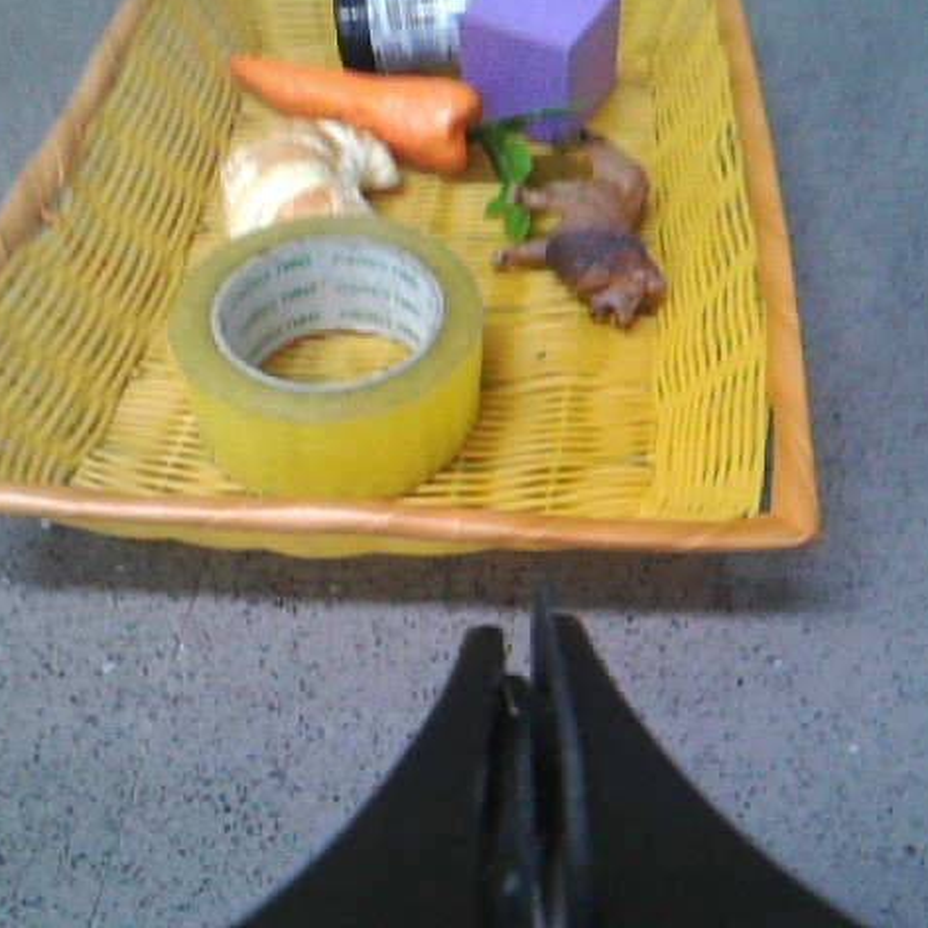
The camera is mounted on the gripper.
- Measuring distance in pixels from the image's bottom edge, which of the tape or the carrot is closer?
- The tape.
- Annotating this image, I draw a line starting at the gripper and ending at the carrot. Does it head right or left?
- Left.
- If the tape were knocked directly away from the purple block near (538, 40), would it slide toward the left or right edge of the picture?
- Left.
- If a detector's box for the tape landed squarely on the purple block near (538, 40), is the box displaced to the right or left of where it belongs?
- Right.
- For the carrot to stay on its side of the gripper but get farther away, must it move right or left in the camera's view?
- Left.
